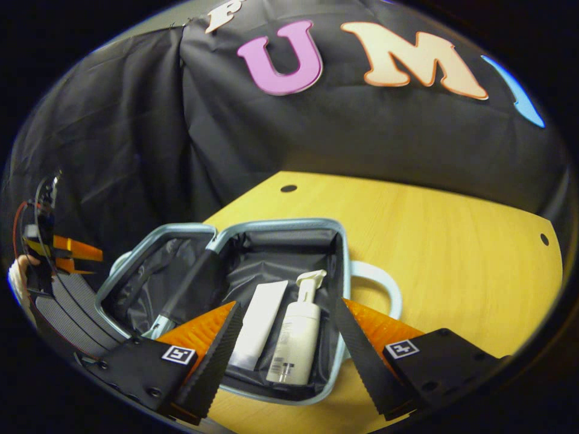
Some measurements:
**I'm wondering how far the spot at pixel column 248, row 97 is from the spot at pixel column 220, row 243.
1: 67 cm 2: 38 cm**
1

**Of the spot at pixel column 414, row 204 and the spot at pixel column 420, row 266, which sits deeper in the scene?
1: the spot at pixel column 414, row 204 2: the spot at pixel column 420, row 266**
1

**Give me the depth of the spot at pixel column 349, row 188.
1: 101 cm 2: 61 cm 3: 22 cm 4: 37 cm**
2

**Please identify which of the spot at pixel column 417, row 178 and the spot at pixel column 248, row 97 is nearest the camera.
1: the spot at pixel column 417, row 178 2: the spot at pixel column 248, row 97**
1

